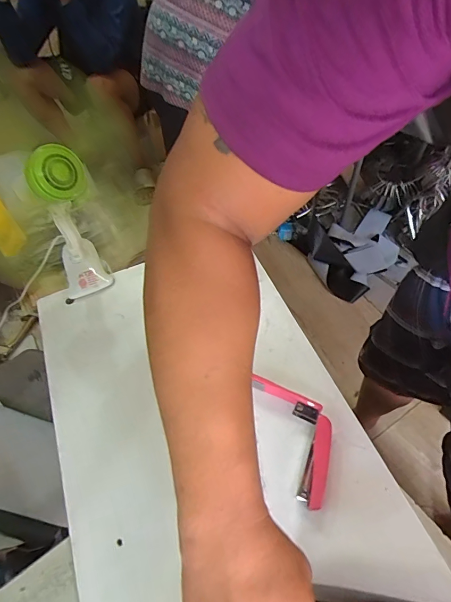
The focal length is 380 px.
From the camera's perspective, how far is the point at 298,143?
0.236 m

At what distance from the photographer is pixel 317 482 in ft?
1.514

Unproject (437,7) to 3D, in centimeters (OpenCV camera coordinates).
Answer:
(9.2, -12.7, 16.4)

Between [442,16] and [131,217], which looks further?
[131,217]

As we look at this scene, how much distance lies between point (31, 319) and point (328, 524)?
141.7 cm

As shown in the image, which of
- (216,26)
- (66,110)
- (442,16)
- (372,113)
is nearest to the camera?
(442,16)

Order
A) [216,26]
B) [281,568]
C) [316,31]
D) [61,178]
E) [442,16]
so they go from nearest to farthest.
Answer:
[442,16] < [316,31] < [281,568] < [61,178] < [216,26]

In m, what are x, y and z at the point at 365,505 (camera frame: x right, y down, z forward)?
(0.171, 0.251, 0.463)

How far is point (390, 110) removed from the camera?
21.9 cm

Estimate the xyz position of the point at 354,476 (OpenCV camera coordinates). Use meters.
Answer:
(0.164, 0.222, 0.479)

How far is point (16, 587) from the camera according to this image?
0.446 meters

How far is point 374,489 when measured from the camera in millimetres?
470

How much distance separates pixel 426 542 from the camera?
1.440ft

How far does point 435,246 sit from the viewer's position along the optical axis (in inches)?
23.37

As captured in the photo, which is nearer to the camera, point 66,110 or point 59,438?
point 59,438

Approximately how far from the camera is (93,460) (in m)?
0.510

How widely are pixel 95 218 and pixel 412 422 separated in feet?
4.427

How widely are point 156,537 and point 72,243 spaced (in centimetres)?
46.5

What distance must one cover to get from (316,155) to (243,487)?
0.743ft

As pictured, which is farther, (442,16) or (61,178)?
(61,178)

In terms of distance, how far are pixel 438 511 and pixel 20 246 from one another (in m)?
1.673

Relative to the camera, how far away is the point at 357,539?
17.53 inches

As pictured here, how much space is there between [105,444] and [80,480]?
54mm
